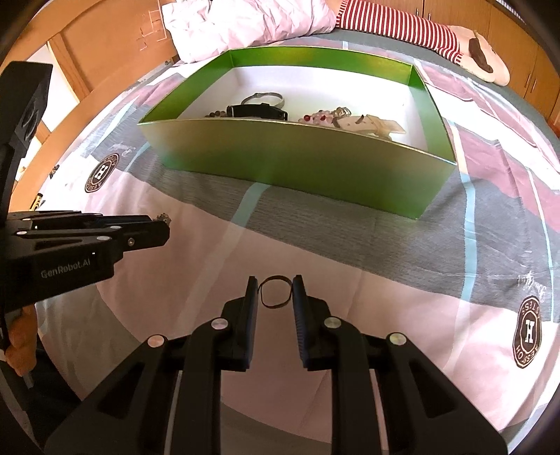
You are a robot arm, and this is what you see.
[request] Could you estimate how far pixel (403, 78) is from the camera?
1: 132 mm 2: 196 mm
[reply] 2
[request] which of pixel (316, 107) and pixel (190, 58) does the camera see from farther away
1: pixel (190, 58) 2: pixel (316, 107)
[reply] 1
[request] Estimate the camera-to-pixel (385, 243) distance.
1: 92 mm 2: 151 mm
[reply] 2
